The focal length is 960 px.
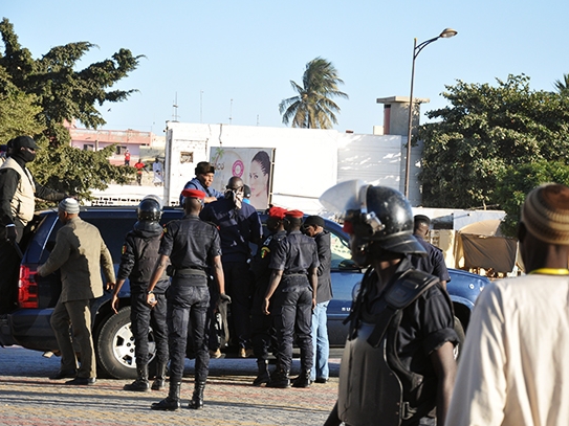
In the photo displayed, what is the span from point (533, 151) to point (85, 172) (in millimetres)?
24523

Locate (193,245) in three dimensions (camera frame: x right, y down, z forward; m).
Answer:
(-0.81, 0.29, 8.52)

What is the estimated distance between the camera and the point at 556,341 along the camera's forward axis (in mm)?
2979

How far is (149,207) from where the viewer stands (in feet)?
31.1

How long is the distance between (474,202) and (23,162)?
45.4 meters

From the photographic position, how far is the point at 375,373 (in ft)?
11.6

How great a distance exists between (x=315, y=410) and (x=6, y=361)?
205 inches

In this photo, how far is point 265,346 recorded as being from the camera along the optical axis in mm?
10404

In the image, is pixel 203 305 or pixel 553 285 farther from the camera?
pixel 203 305

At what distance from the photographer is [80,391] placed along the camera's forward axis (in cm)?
941

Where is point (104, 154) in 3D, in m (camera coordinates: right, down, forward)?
(-8.00, -2.60, 42.53)

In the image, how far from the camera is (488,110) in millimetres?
53436

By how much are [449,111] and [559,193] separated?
52774 millimetres

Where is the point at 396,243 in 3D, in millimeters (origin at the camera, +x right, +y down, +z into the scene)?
(440, 119, 3754)

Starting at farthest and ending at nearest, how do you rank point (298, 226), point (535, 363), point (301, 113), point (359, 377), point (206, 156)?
1. point (301, 113)
2. point (206, 156)
3. point (298, 226)
4. point (359, 377)
5. point (535, 363)

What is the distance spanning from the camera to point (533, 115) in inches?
2104

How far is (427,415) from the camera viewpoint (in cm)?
362

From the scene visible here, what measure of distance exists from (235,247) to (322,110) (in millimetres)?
66128

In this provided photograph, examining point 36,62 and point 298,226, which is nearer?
point 298,226

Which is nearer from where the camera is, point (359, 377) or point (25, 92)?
point (359, 377)

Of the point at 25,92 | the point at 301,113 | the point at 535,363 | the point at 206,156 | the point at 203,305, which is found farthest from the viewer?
the point at 301,113

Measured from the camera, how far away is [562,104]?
173 feet

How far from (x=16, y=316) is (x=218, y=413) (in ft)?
9.56
